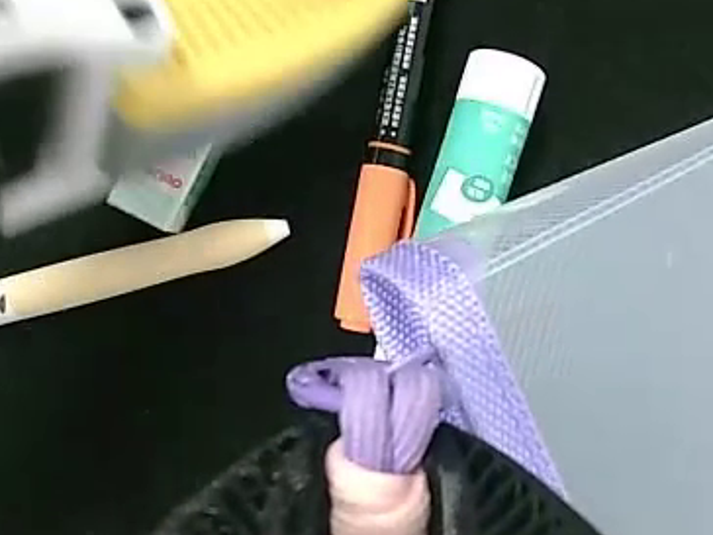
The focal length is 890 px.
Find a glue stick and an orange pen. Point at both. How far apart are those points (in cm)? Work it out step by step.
Glue stick: pixel (502, 83), depth: about 21.3 cm
Orange pen: pixel (384, 210), depth: about 21.7 cm
Difference in the image plane: about 4.1 cm
Depth difference = 21.7 - 21.3 = 0.4 cm
Straight-line distance = sqrt(difference in the image plane^2 + depth difference^2) = sqrt(4.1^2 + 0.4^2) = 4.1 cm
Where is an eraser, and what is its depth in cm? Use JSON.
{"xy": [157, 194], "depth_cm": 21.2}
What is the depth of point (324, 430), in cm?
9.5
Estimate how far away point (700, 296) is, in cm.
17.4
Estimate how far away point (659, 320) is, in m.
0.171
